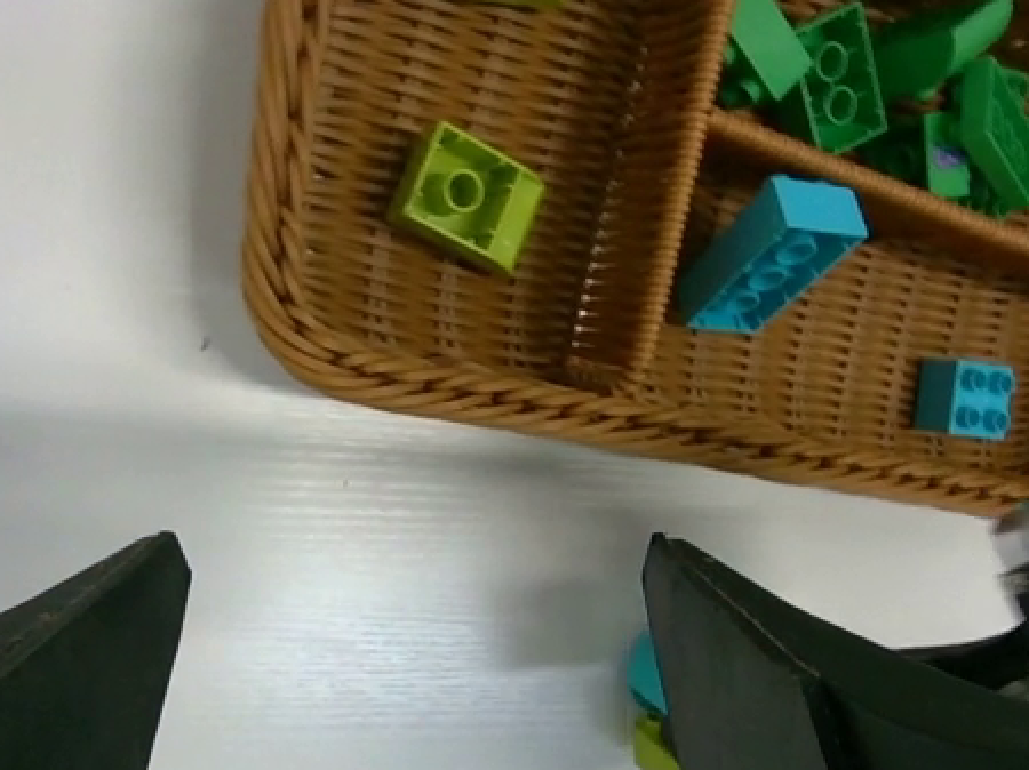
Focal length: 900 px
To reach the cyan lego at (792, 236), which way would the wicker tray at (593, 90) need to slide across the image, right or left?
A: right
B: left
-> A
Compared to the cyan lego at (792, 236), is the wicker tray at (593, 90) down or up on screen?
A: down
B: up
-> B
